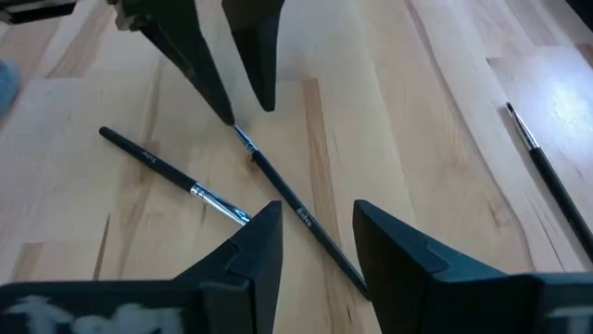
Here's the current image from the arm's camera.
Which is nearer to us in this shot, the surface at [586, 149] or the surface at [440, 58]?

the surface at [586, 149]

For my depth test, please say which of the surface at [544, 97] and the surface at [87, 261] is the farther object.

the surface at [544, 97]

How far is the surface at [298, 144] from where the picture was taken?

approx. 7.7 inches

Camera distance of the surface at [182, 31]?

approx. 5.6 inches

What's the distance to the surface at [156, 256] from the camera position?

approx. 6.3 inches

